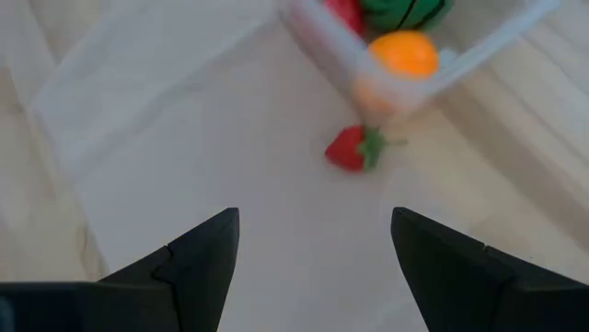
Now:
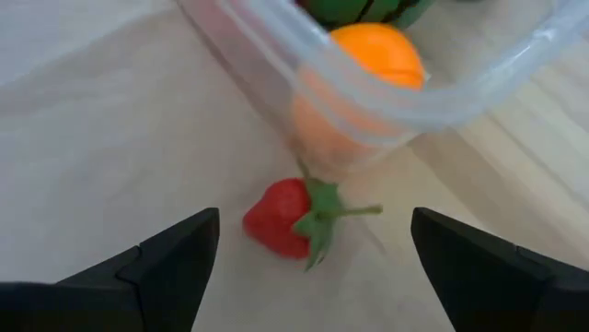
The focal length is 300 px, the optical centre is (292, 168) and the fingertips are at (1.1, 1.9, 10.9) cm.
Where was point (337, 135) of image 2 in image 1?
[380, 97]
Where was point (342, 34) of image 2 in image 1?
[383, 41]
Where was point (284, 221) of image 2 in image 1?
[349, 149]
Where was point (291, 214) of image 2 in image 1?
[353, 145]
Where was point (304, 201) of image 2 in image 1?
[360, 138]
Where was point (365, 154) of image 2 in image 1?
[398, 109]
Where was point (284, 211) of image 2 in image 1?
[349, 144]
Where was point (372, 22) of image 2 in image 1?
[406, 30]
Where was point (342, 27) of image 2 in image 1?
[385, 34]
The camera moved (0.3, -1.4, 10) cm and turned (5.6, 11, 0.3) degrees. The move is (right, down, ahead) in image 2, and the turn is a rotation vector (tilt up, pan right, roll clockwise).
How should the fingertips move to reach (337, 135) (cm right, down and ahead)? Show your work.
Match in image 1: (380, 97)
Lens distortion: small, but the parallax is too slight for a reliable depth
Depth ≈ 11.7 cm
Right of the camera = (x − centre x) × depth / focal length = (337 − 292) × 11.7 / 300 = 1.8 cm
Down from the camera = (y − centre y) × depth / focal length = (135 − 168) × 11.7 / 300 = -1.3 cm
Offset = (right, down, depth) − fingertips = (1.8, -1.3, 11.7) − (1.1, 1.9, 10.9) = (0.7, -3.2, 0.8) cm
Between the fingers? no
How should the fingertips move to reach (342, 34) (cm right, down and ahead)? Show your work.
Match in image 1: (383, 41)
Lens distortion: small
Corrected for the turn = (383, 41) rotated by (-5.6, -11, -0.3) degrees = (320, 78)
Parallax in y = 78 − 34 = 44 px
Pixels from centre = 78 − 168 = -90 px
Depth = (focal length × move down − pixels from centre × move ahead) / parallax = (300 × (-1.4) − (-90) × 10) / 44 = (-420 − (-900)) / 44 = 480 / 44 = 10.9 cm
Right of the camera = (x − centre x) × depth / focal length = (342 − 292) × 10.9 / 300 = 1.8 cm
Down from the camera = (y − centre y) × depth / focal length = (34 − 168) × 10.9 / 300 = -4.9 cm
Offset = (right, down, depth) − fingertips = (1.8, -4.9, 10.9) − (1.1, 1.9, 10.9) = (0.7, -6.8, 0.0) cm
Between the fingers? no
